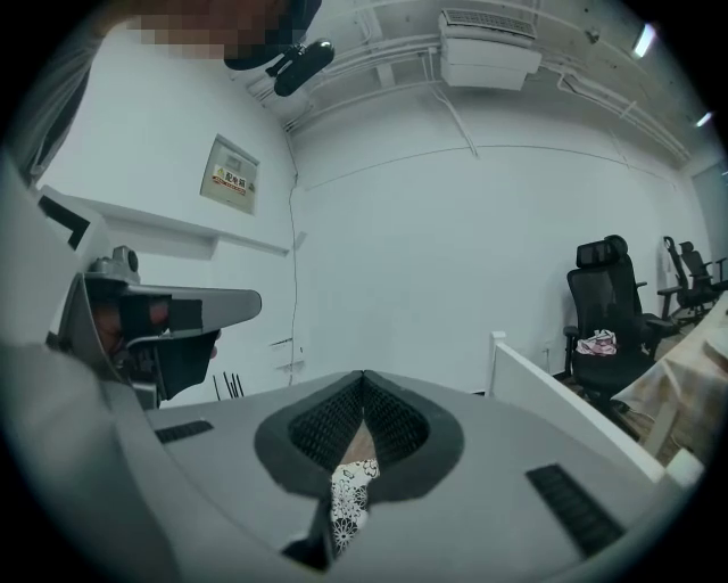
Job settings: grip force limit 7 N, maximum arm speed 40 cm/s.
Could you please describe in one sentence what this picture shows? A wide-angle view past a grey gripper-like device with dark, textured jaws shows a white-walled room with exposed ceiling pipes, black mesh chairs on the right and a panel with a warning label on the left wall.
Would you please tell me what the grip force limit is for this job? The grip force limit for this job is 7 N.
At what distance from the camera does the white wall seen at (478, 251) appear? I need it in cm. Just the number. 109
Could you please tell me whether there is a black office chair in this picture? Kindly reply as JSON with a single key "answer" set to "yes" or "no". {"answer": "yes"}
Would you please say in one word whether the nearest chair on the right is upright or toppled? Upright
